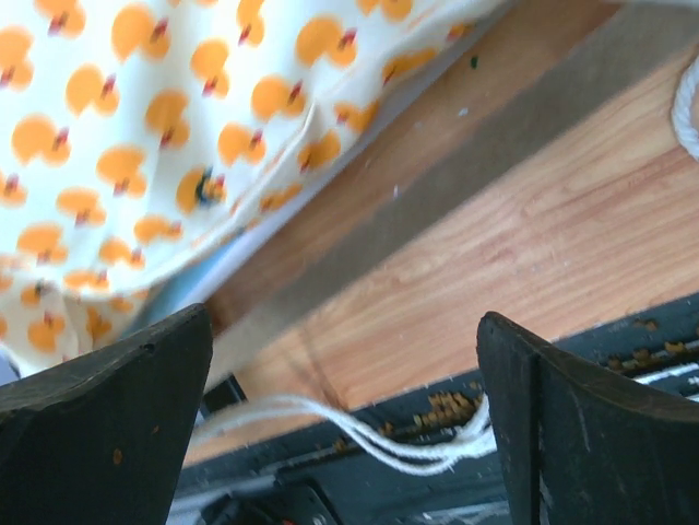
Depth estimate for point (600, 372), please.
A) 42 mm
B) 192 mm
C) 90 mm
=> C)
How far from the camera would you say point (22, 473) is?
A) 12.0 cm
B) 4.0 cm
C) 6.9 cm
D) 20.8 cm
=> C)
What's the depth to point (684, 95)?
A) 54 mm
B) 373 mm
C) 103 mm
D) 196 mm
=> D)
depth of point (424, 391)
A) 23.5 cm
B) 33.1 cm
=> B)
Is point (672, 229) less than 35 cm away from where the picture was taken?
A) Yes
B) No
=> A)
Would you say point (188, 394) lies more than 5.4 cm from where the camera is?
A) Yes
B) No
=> A)
